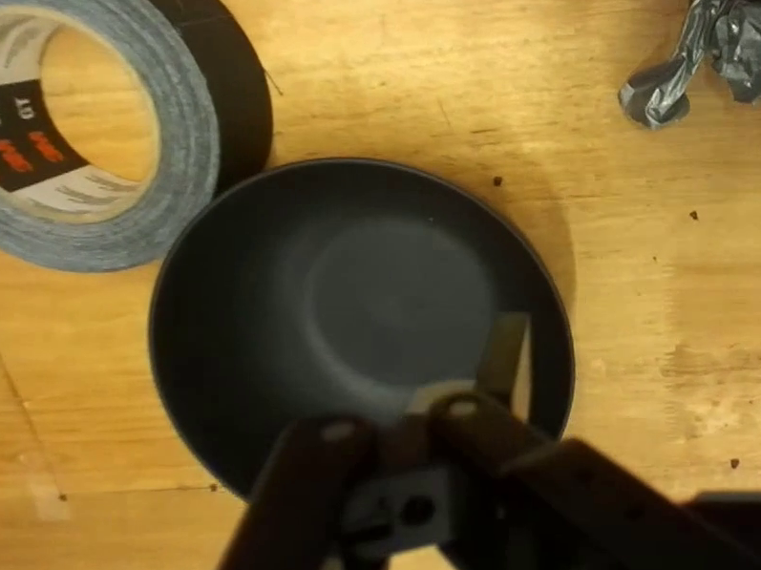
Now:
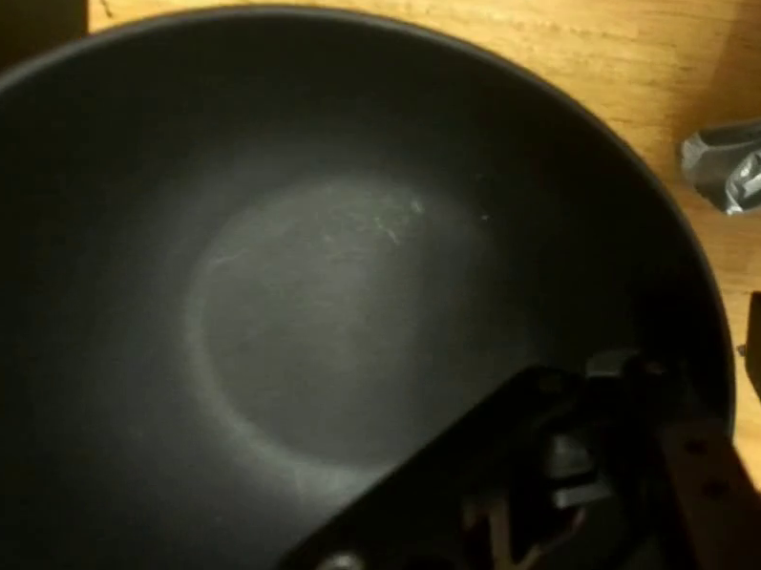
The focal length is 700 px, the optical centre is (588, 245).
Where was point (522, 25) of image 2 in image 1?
[506, 43]
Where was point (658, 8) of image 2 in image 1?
[583, 13]
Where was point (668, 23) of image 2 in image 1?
[592, 21]
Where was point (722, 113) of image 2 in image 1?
[638, 66]
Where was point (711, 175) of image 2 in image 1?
[638, 107]
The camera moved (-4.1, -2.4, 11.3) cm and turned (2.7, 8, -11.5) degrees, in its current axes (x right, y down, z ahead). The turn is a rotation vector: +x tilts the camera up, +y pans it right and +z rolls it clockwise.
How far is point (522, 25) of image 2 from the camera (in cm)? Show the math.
Match in image 1: (506, 43)
Lens distortion: small
Corrected for the turn = (506, 43) rotated by (-2.7, -8, 11.5) degrees = (447, 52)
Parallax in x = 447 - 522 = -75 px
Pixels from centre = 447 - 588 = -141 px
Depth = (focal length · move right - pixels from centre · move ahead) / parallax = (700 · (-4.1) - (-141) · 11.3) / (-75) = (-2870 - (-1593.3)) / (-75) = -1276.7 / (-75) = 17.0 cm
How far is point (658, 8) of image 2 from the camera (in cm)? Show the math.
Match in image 1: (583, 13)
Lens distortion: small
Corrected for the turn = (583, 13) rotated by (-2.7, -8, 11.5) degrees = (529, 41)
Parallax in x = 529 - 658 = -129 px
Pixels from centre = 529 - 588 = -59 px
Depth = (focal length · move right - pixels from centre · move ahead) / parallax = (700 · (-4.1) - (-59) · 11.3) / (-129) = (-2870 - (-666.7)) / (-129) = -2203.3 / (-129) = 17.1 cm
